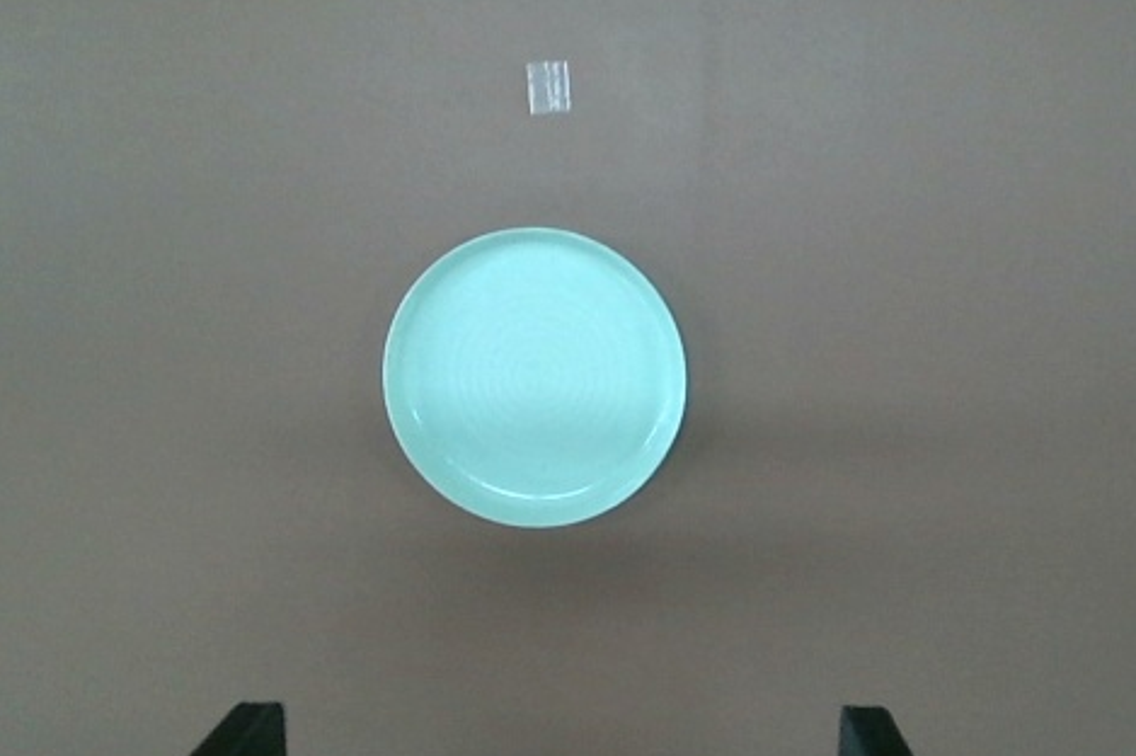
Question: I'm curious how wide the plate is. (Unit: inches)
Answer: 7.3 inches

